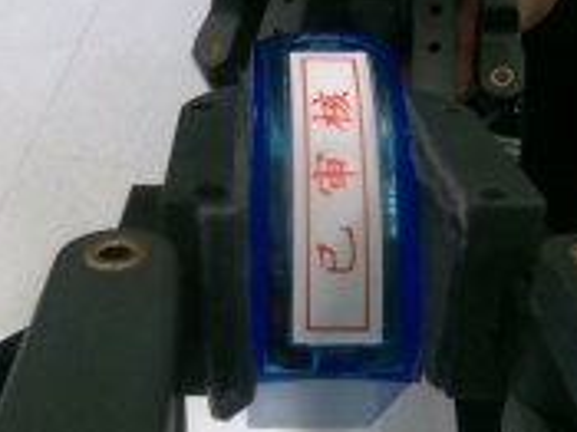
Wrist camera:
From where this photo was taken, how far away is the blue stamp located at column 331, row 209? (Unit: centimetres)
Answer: Approx. 8.0 cm
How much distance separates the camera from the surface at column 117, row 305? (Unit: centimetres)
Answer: Approx. 6.9 cm
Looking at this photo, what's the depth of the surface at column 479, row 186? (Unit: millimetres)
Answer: Approx. 83 mm
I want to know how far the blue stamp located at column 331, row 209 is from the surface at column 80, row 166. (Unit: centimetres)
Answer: Approx. 28.1 cm
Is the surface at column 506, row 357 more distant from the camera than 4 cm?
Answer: Yep
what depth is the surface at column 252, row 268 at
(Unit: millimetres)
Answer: Approx. 84 mm
